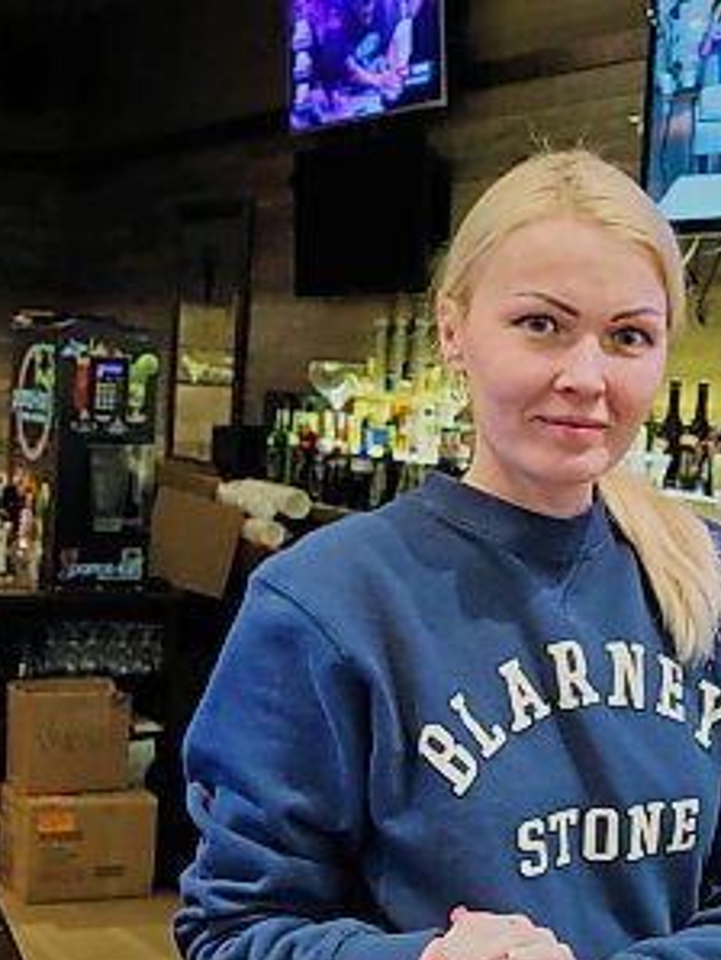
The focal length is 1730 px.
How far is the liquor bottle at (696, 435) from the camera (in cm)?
443.4
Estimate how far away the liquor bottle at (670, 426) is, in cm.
456.6
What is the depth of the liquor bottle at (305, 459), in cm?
653.1
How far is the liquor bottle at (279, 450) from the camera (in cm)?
677.3
